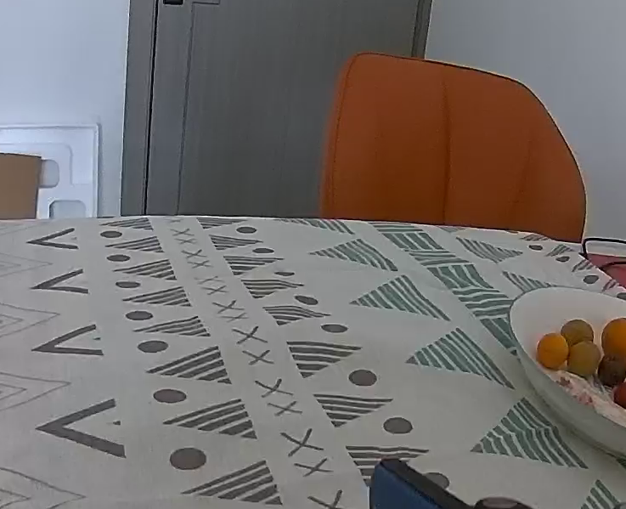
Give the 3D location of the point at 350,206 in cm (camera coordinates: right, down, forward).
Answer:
(5.0, -6.2, 82.8)

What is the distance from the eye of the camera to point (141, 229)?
55.0 cm

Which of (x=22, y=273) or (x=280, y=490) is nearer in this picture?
(x=280, y=490)

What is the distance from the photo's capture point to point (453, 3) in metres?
1.711

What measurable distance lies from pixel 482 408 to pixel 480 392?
1.7 cm

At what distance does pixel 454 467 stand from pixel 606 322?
23.6 cm

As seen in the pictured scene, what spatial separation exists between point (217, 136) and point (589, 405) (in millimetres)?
1556

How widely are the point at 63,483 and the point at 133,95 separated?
152.8 centimetres

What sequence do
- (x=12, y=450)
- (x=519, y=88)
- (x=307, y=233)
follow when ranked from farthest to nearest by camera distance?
(x=519, y=88) > (x=307, y=233) > (x=12, y=450)

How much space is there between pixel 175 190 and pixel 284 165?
1.084ft

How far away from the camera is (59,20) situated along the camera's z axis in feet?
4.921

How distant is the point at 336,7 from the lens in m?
1.741

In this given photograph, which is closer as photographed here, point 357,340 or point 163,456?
point 163,456

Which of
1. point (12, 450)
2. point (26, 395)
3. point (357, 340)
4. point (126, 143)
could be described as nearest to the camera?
point (12, 450)

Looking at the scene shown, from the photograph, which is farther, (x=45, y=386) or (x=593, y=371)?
(x=593, y=371)

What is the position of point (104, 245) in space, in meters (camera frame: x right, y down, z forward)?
(-0.173, -0.009, 0.509)

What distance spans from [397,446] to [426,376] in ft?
0.241

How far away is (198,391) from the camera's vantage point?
34.9 centimetres

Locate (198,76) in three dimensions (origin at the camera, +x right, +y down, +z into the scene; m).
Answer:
(-0.301, -0.497, 1.685)

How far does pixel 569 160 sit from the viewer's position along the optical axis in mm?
971

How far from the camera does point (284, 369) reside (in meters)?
0.388

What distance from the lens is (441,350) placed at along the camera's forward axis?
1.421 ft

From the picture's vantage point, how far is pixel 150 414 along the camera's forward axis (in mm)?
321
